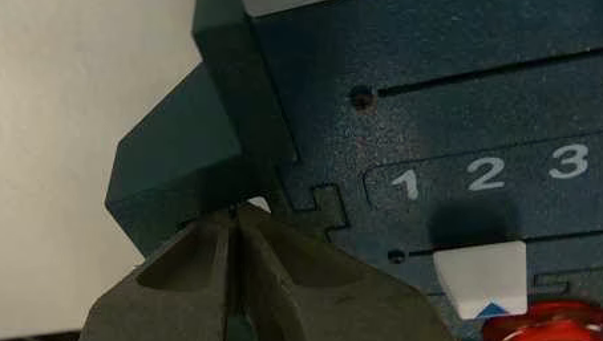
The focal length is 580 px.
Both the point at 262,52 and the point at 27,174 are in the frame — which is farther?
the point at 27,174

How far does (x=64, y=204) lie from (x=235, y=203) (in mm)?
175

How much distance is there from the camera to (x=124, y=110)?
22.5cm

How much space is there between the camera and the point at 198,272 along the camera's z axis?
0.094 meters

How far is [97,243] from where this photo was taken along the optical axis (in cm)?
30.0

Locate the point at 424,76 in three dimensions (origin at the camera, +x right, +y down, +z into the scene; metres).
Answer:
(0.020, -0.016, 0.100)

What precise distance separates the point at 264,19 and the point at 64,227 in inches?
9.17

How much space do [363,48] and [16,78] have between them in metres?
0.163

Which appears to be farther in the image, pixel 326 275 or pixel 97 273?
pixel 97 273

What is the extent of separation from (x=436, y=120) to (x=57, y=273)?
0.282 meters

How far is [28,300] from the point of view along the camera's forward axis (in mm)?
349

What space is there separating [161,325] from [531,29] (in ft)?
0.232

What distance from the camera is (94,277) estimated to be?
0.328 meters

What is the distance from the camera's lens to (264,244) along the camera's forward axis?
109 mm

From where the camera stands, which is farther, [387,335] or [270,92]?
[270,92]

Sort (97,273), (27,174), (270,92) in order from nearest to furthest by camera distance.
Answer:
(270,92) < (27,174) < (97,273)

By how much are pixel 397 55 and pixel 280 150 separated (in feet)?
0.091

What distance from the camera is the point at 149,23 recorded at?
0.192 m

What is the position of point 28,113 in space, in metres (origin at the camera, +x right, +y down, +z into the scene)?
(-0.112, -0.023, 0.221)

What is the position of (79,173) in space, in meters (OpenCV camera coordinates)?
(-0.102, 0.002, 0.254)

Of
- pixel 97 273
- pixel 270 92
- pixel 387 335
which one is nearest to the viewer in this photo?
pixel 387 335

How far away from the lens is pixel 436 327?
82 mm

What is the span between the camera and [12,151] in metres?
0.239
